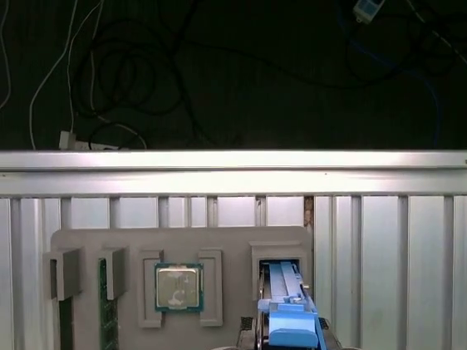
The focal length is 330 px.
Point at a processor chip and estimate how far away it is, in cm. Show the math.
Position in the image: (178, 282)
Edge pixels: (178, 263), (178, 311)
Apparent span = 311 - 263 = 48 px
Physical span ≈ 3.6 cm
Depth = focal length * physical span / apparent span = 330 * 3.6 / 48 = 24.8 cm
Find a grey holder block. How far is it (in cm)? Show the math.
Position in the image: (211, 316)
Edge pixels: (210, 248), (212, 326)
Apparent span = sqrt((212 - 210)^2 + (326 - 248)^2) = 78 px
Physical span ≈ 6.0 cm
Depth = focal length * physical span / apparent span = 330 * 6.0 / 78 = 25.4 cm
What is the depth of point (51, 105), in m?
1.07
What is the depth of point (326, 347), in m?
0.12
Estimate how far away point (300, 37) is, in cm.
109.5
